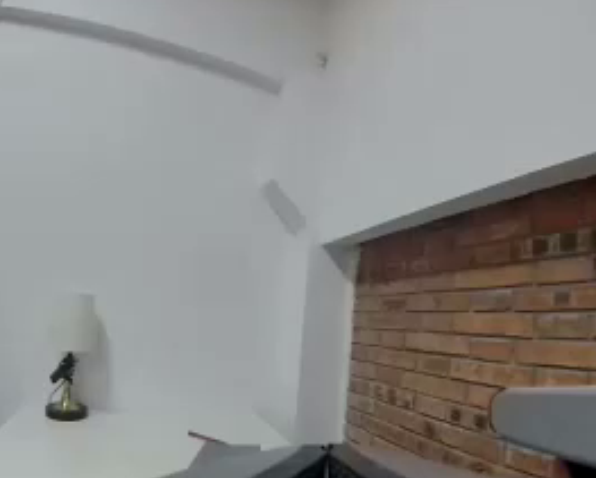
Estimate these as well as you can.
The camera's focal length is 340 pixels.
The spot at <109, 10> is how far from the camera?
A) 619 millimeters
B) 1269 millimeters
C) 2601 millimeters
Answer:
B)
I wonder if the spot at <567, 89> is further away from the camera than the spot at <399, 243>.
A) Yes
B) No
Answer:
B)
In this picture, how far from the camera is the spot at <41, 107>?
A) 1151 millimeters
B) 585 millimeters
C) 2266 millimeters
Answer:
A)
the camera and the spot at <438, 171> less than 1000 millimeters apart?
A) No
B) Yes
Answer:
B)
Next, the distance between the spot at <80, 436> and the spot at <567, 89>.
A) 3121 millimeters
B) 1422 millimeters
Answer:
B)
